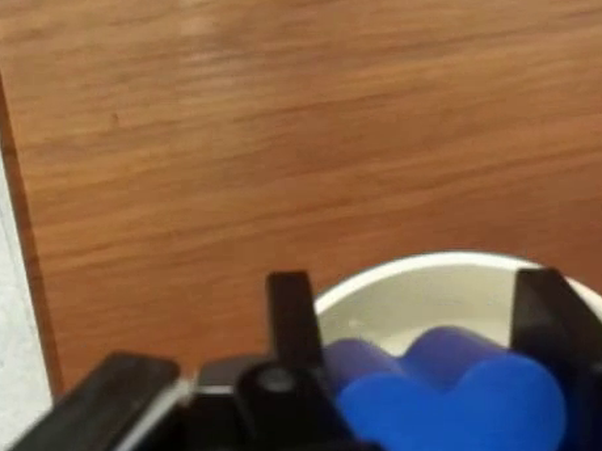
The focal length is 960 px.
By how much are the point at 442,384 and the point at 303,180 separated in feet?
0.60

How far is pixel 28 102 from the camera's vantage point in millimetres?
319

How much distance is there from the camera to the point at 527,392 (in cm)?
14.5

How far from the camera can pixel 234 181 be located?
1.054 ft

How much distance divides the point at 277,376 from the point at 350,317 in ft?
0.46

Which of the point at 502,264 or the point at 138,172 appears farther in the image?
the point at 138,172

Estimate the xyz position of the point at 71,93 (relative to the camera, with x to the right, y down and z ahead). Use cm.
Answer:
(-7.7, -4.4, 32.0)

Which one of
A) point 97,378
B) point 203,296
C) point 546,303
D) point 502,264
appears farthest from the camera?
point 203,296

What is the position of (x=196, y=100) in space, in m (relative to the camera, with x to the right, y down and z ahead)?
(-0.035, -0.042, 0.322)

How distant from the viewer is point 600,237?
329mm

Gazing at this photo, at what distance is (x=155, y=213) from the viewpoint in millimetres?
319

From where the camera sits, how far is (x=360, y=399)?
141 mm

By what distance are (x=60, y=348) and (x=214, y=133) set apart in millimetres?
88

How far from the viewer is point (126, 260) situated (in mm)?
318

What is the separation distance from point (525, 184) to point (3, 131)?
0.18 meters

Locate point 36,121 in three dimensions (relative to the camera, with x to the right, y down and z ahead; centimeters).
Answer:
(-8.9, -3.5, 31.9)

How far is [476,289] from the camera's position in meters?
0.27

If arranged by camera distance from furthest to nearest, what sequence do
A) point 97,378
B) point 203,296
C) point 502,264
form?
point 203,296 → point 502,264 → point 97,378

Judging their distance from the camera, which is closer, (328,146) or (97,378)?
(97,378)

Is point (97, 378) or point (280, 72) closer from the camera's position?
point (97, 378)

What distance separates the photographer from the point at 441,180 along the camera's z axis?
32.6 centimetres

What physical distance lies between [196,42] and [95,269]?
83 mm

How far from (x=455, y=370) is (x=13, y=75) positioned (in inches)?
8.71
